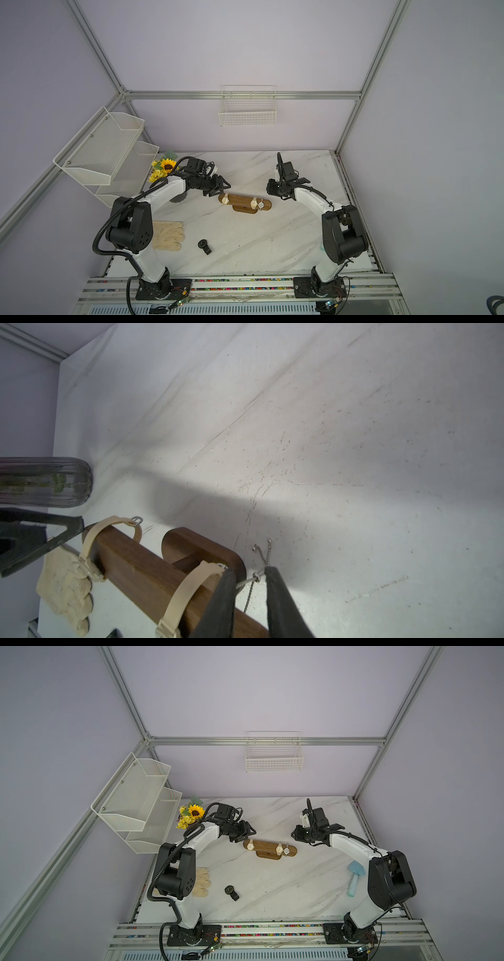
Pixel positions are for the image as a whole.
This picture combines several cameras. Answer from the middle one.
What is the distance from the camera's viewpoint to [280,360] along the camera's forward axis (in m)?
0.206

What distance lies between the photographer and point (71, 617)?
370 mm

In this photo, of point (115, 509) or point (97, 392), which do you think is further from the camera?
point (97, 392)

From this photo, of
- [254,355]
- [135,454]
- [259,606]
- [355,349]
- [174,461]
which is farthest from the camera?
[135,454]

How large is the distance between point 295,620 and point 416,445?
167 millimetres

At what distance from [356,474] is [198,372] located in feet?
0.809

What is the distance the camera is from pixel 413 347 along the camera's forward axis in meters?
0.152

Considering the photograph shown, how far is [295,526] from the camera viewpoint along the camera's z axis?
18.7cm

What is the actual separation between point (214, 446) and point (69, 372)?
55.5 centimetres

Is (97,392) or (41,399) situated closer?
(97,392)

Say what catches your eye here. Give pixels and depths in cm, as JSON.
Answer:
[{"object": "beige watch", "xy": [185, 596], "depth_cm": 13.5}, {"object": "wooden stand", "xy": [141, 569], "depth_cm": 16.2}]

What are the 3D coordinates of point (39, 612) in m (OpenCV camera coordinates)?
(-0.556, 0.337, 0.470)

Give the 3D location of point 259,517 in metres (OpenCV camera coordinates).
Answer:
(0.013, 0.045, 0.206)

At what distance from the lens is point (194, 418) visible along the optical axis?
10.24 inches

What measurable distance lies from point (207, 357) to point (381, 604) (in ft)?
1.090

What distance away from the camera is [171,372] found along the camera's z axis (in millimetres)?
289

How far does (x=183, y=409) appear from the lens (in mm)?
272

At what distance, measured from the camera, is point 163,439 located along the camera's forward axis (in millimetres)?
290
